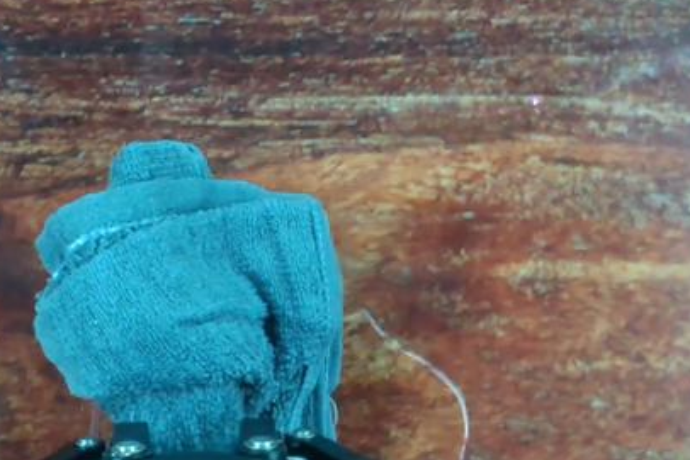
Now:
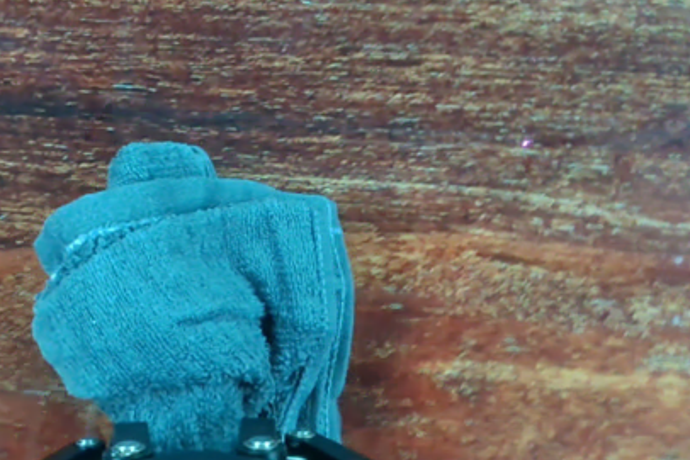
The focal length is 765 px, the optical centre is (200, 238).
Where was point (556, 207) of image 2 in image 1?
[610, 111]
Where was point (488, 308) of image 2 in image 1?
[555, 209]
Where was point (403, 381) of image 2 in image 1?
[480, 285]
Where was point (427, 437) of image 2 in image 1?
[507, 336]
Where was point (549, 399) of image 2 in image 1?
[618, 292]
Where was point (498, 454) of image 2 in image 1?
[575, 347]
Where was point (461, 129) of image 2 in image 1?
[516, 42]
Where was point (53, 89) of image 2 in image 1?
[120, 27]
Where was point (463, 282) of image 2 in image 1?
[529, 187]
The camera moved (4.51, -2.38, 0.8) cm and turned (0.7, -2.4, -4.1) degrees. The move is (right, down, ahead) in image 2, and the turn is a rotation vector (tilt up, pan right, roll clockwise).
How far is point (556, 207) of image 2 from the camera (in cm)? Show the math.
Match in image 1: (610, 111)
Lens distortion: small
With the camera's turn undone = (610, 111) rotated by (-0.7, 2.4, 4.1) degrees = (659, 149)
Disparity in x = 659 − 556 = 103 px
Pixels from centre = 659 − 200 = 459 px
Depth = (focal length × move right − pixels from centre × move ahead) / disparity = (765 × 4.51 − 459 × 0.8) / 103 = (3450.15 − 367.2) / 103 = 3082.95 / 103 = 29.9 cm
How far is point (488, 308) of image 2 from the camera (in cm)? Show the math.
Match in image 1: (555, 209)
Lens distortion: small
With the camera's turn undone = (555, 209) rotated by (-0.7, 2.4, 4.1) degrees = (596, 245)
Disparity in x = 596 − 488 = 108 px
Pixels from centre = 596 − 200 = 396 px
Depth = (focal length × move right − pixels from centre × move ahead) / disparity = (765 × 4.51 − 396 × 0.8) / 108 = (3450.15 − 316.8) / 108 = 3133.35 / 108 = 29.0 cm
